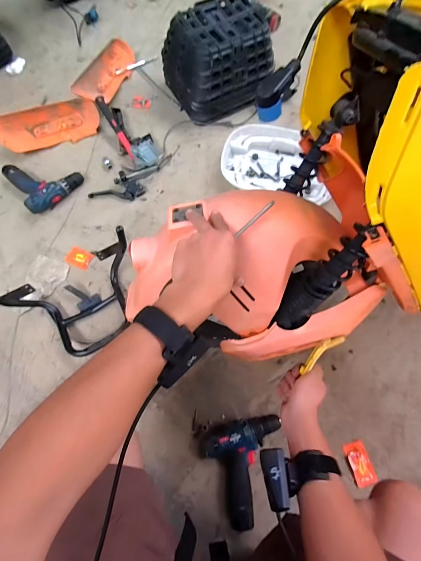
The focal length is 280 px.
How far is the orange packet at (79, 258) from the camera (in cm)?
81.2
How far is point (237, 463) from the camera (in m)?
0.604
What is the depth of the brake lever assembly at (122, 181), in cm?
87.3
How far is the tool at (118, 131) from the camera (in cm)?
91.8
